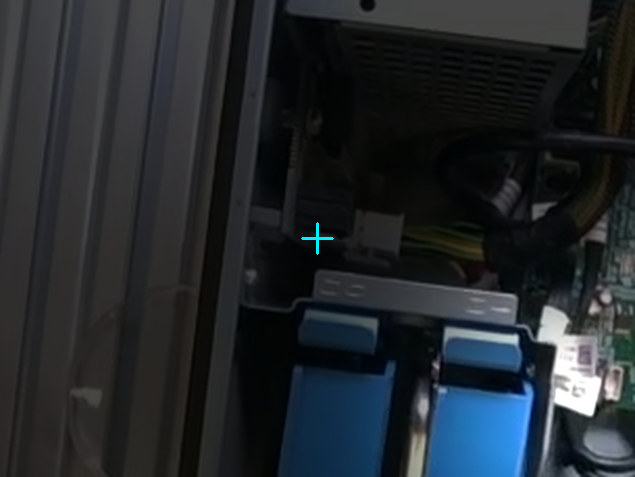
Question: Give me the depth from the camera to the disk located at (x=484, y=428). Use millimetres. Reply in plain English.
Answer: It's about 172 mm away.

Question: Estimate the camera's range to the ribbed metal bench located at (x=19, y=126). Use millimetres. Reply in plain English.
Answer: Close to 365 mm.

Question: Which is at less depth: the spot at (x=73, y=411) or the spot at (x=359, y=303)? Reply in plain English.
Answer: Closer: the spot at (x=359, y=303)

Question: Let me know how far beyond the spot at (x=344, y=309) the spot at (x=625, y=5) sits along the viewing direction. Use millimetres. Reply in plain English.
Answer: by 52 mm

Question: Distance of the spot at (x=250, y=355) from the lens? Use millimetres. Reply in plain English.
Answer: 184 mm from the camera.

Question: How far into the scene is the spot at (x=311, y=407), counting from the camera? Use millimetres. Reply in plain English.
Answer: That's 177 mm.

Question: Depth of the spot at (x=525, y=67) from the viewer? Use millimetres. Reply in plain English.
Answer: 183 mm from the camera.

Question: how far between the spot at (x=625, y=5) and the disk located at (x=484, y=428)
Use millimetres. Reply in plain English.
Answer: Around 132 mm.

